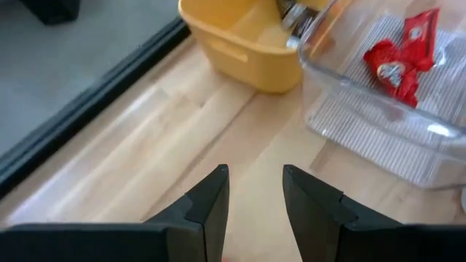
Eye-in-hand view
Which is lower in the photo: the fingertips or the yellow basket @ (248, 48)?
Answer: The fingertips.
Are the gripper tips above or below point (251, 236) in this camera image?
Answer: Above.
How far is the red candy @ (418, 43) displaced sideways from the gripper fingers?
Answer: 18.3 centimeters to the right.
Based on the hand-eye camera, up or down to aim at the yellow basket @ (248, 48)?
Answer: Up.
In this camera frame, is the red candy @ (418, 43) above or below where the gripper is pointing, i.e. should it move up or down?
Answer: Up.
